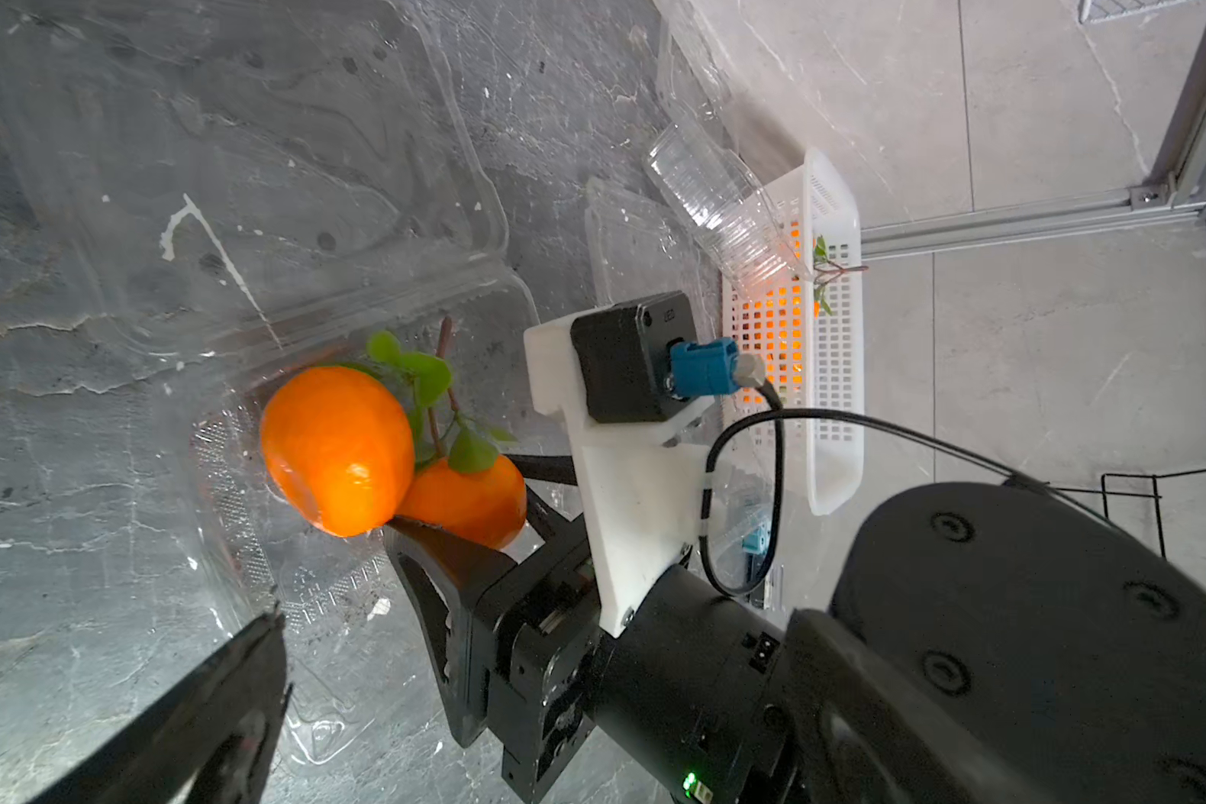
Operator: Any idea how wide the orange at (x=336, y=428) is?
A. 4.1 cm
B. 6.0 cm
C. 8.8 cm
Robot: B. 6.0 cm
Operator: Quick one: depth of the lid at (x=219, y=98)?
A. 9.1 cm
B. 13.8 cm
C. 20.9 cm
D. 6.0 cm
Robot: C. 20.9 cm
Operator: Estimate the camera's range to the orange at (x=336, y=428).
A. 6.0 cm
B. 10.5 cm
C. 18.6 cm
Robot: C. 18.6 cm
